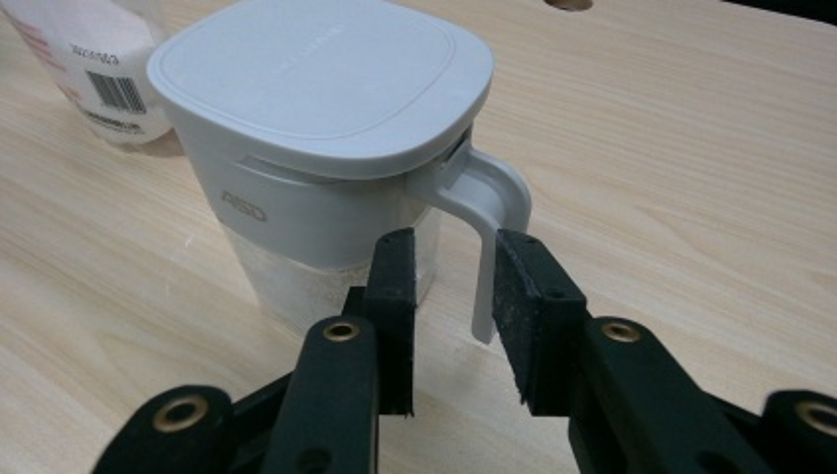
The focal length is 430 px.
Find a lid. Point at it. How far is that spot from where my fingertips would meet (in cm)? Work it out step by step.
Where the fingertips would meet: at (451, 261), depth ≈ 11.2 cm
Lid: at (346, 81), depth ≈ 11.7 cm
Forward = object depth - fingertip depth = 11.7 - 11.2 = 0.5 cm
Right of the fingertips ≈ -2.8 cm
Down from the fingertips ≈ -4.9 cm
Straight-line distance = sqrt(forward^2 + right^2 + down^2) = sqrt(0.5^2 + (-2.8)^2 + (-4.9)^2) = 5.7 cm
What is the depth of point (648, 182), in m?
0.260
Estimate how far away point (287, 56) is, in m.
0.123
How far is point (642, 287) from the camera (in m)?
0.212
